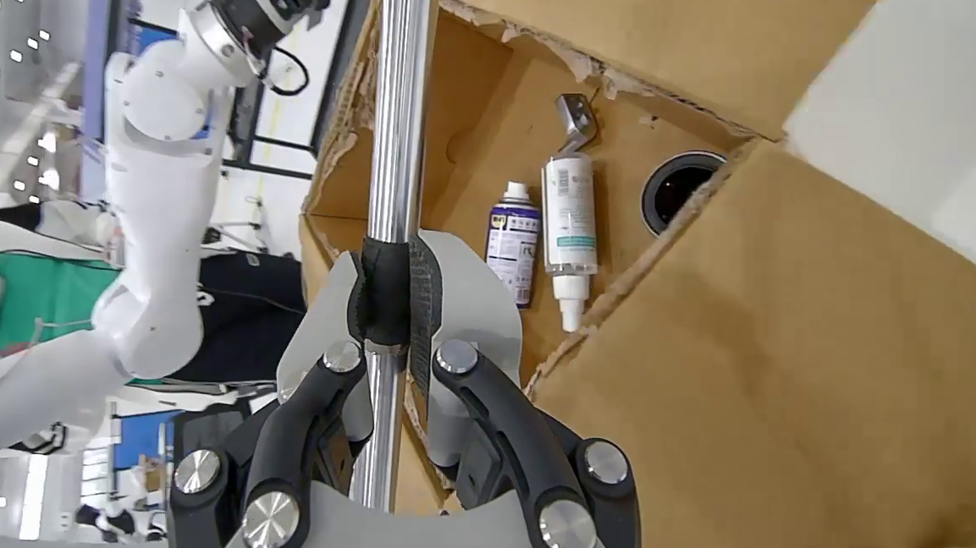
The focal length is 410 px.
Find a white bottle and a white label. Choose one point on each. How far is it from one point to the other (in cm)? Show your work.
White bottle: at (570, 259), depth ≈ 31.2 cm
White label: at (570, 200), depth ≈ 31.3 cm
Offset in the image plane ≈ 4.6 cm
Depth offset = 31.3 − 31.2 = 0.1 cm
Distance = √(offset in the image plane² + depth offset²) = √(4.6² + 0.1²) = 4.6 cm
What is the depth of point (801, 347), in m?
0.113
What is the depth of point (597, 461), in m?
0.070
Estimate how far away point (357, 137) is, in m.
0.373
